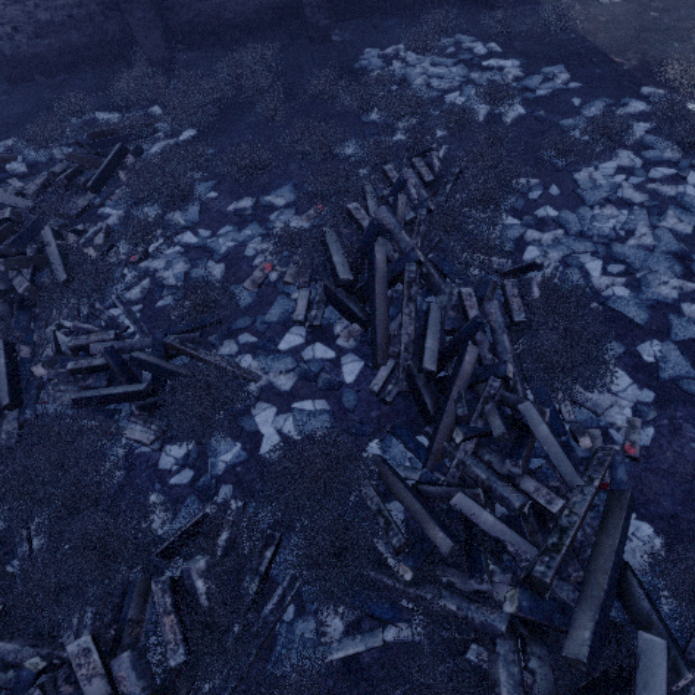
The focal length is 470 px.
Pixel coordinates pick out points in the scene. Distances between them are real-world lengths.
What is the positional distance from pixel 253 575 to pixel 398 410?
8.34 feet

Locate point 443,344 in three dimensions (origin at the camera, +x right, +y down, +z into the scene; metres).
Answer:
(1.37, -0.03, 6.53)

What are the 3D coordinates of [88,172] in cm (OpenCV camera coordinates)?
(-509, -346, 1004)

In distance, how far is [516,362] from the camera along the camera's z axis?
5865 mm

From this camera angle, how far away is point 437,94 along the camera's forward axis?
10.6m

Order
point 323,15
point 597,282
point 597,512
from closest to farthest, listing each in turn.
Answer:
point 597,512, point 597,282, point 323,15

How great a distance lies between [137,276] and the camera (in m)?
8.44

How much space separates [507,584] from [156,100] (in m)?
13.3

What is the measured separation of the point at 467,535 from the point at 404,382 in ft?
6.90

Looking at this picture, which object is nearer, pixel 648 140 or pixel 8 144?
pixel 648 140

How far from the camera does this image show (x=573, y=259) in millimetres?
7108

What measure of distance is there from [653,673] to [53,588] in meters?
5.92

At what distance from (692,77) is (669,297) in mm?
6122

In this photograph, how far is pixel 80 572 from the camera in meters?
5.04

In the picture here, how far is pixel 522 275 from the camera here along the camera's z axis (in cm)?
698

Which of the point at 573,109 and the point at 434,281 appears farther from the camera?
the point at 573,109

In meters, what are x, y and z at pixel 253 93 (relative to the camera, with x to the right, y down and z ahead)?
(-2.21, -6.14, 11.91)

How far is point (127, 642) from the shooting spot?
15.4ft

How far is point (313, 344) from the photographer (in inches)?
271

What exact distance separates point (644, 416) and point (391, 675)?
4.06 m

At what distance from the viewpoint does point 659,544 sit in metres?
4.53

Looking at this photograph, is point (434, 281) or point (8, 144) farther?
point (8, 144)

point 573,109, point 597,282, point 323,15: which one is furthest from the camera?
point 323,15
